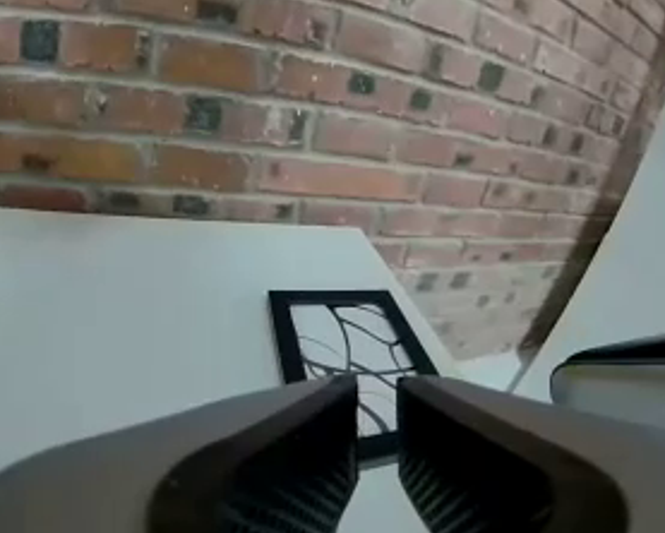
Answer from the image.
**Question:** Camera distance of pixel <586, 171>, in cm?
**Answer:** ~59.0 cm

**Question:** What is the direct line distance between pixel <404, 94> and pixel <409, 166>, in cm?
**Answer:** ~10.0 cm

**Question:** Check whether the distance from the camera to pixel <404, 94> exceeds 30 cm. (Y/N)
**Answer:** Y

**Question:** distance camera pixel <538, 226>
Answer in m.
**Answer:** ~0.628 m

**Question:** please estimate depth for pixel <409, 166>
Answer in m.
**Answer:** ~0.463 m

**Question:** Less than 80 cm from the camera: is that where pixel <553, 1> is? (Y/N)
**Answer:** Y

